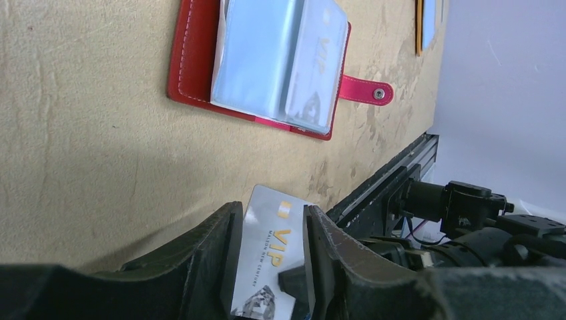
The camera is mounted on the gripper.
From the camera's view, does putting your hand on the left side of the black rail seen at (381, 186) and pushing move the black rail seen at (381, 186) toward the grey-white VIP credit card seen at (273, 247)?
no
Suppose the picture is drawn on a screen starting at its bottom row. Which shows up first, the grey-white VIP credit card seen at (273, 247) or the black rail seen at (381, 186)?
the grey-white VIP credit card
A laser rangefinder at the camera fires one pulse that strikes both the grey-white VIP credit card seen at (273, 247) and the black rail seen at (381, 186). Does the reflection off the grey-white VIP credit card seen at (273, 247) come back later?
no
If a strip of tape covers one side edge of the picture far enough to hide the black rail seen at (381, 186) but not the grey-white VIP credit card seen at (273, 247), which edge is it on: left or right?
right
